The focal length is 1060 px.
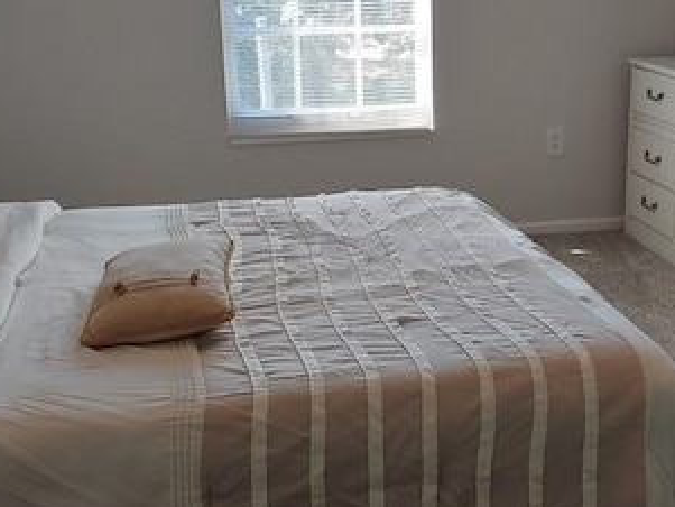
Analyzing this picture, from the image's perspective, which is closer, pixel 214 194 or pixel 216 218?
pixel 216 218

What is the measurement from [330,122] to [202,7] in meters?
0.70

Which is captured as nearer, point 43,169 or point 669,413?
point 669,413

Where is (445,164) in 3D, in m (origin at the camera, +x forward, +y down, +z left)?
(4.58, -0.39, -0.47)

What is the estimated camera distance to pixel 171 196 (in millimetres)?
4476

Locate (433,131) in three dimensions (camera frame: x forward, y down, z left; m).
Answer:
(4.53, -0.53, -0.42)

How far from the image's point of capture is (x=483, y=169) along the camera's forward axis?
4.61 m

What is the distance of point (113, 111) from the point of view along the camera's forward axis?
4340 mm

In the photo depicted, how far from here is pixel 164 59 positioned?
4304 millimetres

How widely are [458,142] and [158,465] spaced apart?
9.88 feet

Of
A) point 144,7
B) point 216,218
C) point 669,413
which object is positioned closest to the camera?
point 669,413

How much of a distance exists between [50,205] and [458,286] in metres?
1.32

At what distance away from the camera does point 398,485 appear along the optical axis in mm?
1850

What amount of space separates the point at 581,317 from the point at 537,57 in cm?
264

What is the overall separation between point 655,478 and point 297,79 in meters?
2.85

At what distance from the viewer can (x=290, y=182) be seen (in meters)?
4.52

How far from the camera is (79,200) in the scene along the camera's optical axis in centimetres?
443

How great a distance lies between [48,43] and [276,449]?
2.88 meters

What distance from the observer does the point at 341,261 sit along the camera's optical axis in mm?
2533

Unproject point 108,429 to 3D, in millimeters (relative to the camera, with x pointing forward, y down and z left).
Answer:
(1790, 285, 372)

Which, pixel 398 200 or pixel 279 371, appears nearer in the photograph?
pixel 279 371

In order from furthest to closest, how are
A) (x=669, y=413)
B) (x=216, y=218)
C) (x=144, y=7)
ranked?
(x=144, y=7) > (x=216, y=218) > (x=669, y=413)

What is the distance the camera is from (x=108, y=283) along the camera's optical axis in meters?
2.19
